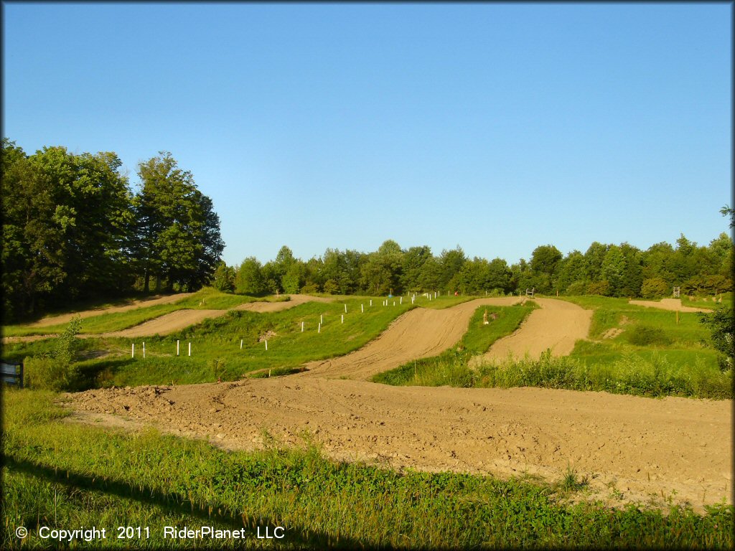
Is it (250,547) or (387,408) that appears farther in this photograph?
(387,408)

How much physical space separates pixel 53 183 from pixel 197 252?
18.8 meters

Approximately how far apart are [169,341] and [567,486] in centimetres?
2743

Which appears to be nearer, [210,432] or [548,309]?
[210,432]

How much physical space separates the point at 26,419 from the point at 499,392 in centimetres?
1197

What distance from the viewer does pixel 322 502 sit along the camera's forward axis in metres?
6.04

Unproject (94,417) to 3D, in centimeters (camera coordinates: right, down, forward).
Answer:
(-624, 326, 1249)

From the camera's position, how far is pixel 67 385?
1830 centimetres

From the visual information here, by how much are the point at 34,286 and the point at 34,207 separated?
5080 mm

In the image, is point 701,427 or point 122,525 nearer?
point 122,525

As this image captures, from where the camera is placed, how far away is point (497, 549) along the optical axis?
5.36 meters

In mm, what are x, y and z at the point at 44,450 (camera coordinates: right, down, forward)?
(-4933, 2666, 8336)

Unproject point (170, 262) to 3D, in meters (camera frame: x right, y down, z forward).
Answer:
(-18.21, -1.23, 50.50)

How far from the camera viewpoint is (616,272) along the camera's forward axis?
56.5 m

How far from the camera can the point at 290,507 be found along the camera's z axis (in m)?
5.70

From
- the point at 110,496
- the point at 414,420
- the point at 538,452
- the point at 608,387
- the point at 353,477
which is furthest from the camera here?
the point at 608,387

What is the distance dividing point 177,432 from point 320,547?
7356 mm

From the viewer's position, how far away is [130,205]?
4875 cm

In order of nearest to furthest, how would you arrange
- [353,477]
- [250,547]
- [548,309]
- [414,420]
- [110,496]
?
1. [250,547]
2. [110,496]
3. [353,477]
4. [414,420]
5. [548,309]

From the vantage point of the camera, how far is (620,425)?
1128 cm

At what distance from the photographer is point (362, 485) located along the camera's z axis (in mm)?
7059

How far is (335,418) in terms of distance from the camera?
12.5m

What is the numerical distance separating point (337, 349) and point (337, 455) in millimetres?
20451
